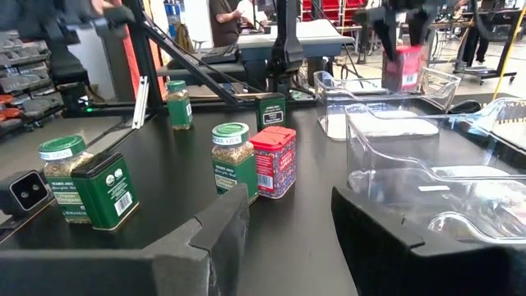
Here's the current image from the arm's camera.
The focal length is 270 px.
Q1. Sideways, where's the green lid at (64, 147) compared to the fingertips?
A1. Left: 9.8 inches.

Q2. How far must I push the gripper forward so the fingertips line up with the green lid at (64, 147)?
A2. 7.7 inches.

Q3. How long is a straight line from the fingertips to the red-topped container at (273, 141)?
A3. 9.8 inches.

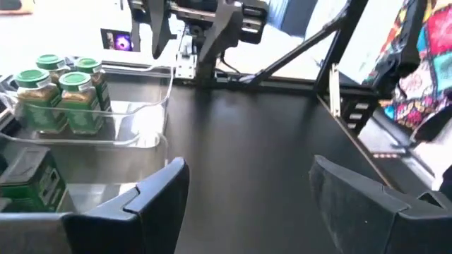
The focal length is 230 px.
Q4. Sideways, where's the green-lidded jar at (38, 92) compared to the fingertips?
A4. Left: 12.3 inches.

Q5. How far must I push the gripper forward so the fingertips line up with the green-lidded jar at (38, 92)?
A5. 10.3 inches.

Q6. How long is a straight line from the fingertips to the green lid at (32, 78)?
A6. 16.1 inches.

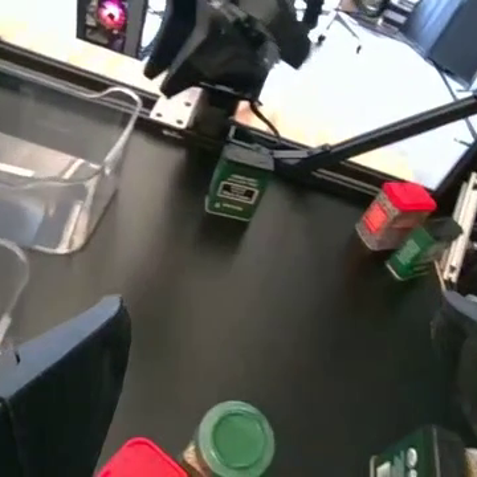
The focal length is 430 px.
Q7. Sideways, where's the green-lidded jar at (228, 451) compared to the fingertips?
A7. Left: 0.7 inches.

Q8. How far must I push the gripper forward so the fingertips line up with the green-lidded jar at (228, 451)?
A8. 3.2 inches.

